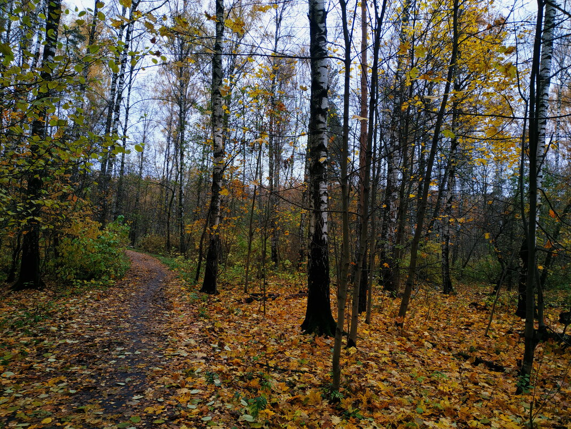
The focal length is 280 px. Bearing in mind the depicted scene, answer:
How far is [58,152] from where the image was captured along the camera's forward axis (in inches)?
153

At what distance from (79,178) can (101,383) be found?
9155mm

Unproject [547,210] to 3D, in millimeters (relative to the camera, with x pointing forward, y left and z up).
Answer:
(10102, -9596, 137)

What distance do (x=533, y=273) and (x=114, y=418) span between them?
4.94 meters

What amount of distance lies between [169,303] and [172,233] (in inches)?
794

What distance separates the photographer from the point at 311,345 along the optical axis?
480 cm

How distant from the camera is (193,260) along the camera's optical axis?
15227mm

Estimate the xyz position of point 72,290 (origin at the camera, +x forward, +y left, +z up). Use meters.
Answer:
(7.46, 5.74, -2.04)

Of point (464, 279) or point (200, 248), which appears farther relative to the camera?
point (464, 279)

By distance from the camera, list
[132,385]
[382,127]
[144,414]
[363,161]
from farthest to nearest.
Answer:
[363,161] > [382,127] > [132,385] > [144,414]

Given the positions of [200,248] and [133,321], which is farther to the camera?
[200,248]

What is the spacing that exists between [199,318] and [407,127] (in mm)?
5880

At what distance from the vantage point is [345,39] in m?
3.26

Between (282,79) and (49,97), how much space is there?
9994mm

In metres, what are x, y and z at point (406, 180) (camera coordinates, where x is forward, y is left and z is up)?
(7.04, -3.07, 0.86)

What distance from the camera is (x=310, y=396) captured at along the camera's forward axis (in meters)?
3.26

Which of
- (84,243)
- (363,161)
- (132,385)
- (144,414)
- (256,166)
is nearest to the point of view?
(144,414)

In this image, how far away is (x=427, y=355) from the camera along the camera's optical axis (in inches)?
189

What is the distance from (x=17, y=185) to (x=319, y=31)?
8489 mm

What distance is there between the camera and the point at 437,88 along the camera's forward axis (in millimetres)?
10391

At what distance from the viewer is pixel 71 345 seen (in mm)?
4277

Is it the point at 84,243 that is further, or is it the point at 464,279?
the point at 464,279

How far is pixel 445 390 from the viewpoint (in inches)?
139
